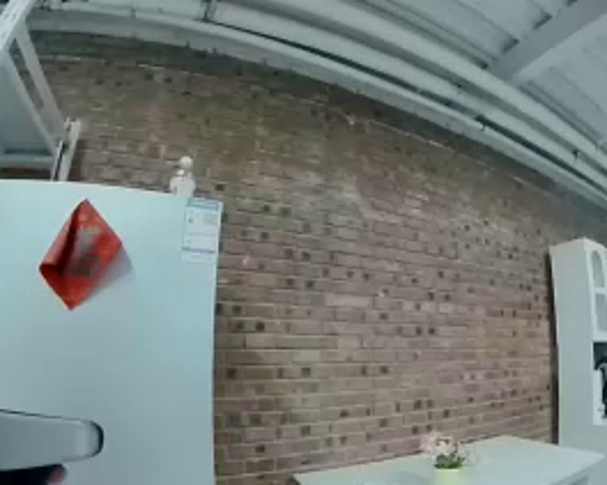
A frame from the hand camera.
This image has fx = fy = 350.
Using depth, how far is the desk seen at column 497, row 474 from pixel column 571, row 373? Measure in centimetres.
110 centimetres
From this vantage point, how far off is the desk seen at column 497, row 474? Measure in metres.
0.96 metres
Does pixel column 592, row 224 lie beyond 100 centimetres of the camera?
yes
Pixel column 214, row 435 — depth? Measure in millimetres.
1102 millimetres
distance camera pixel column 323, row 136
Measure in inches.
64 inches
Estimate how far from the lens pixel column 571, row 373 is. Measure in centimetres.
159 centimetres
